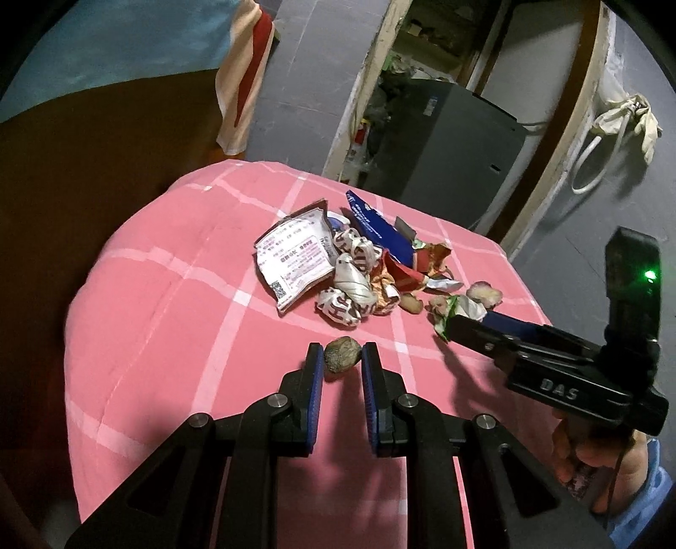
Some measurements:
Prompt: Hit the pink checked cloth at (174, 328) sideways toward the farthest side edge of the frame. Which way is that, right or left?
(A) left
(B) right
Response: B

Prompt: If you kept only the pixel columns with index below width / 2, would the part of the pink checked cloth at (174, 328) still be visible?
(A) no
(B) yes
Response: B

